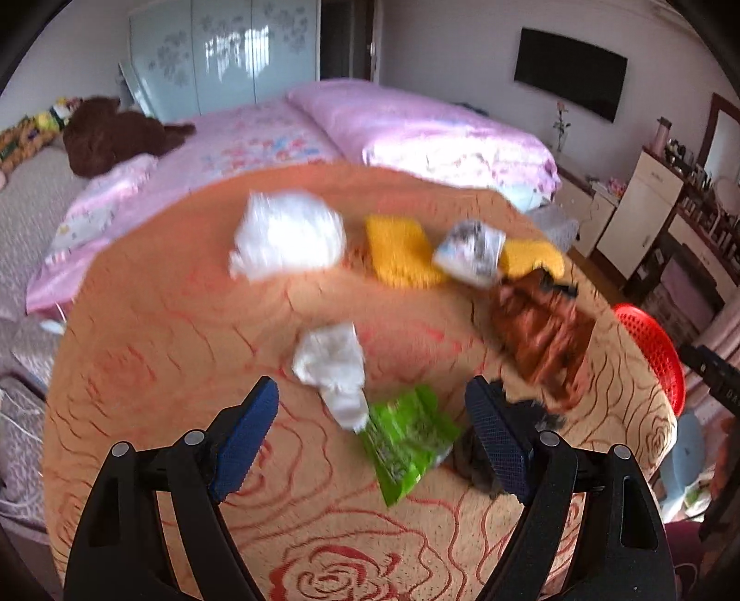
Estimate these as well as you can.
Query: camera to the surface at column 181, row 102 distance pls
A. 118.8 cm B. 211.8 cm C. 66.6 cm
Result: B.
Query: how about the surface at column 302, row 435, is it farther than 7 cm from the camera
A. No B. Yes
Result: B.
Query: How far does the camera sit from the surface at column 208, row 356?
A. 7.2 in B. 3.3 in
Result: A.
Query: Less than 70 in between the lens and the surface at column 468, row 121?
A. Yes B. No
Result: A.
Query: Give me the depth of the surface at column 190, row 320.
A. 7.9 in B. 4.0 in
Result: A.
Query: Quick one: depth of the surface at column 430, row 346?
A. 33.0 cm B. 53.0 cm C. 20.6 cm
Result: C.
